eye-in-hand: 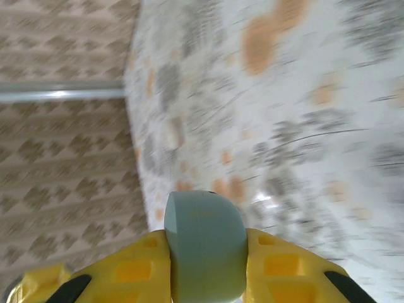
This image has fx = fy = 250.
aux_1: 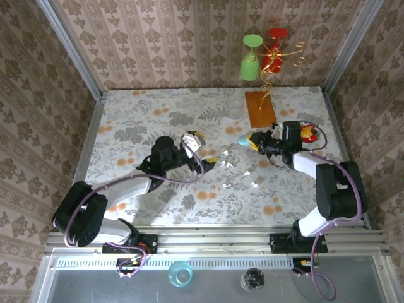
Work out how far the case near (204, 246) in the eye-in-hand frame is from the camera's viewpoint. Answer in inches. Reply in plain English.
The case near (204, 246) in the eye-in-hand frame has a depth from the camera of 3.1 in.
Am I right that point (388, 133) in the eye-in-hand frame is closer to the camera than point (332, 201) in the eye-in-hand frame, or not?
yes
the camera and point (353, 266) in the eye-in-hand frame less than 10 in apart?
yes
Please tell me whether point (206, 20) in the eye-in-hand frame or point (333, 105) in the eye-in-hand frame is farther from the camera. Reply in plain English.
Of the pair point (206, 20) in the eye-in-hand frame and point (333, 105) in the eye-in-hand frame, the one farther out is point (206, 20) in the eye-in-hand frame.
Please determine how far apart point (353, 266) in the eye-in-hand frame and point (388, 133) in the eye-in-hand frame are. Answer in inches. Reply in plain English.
The segment joining point (353, 266) in the eye-in-hand frame and point (388, 133) in the eye-in-hand frame has a length of 3.4 in.
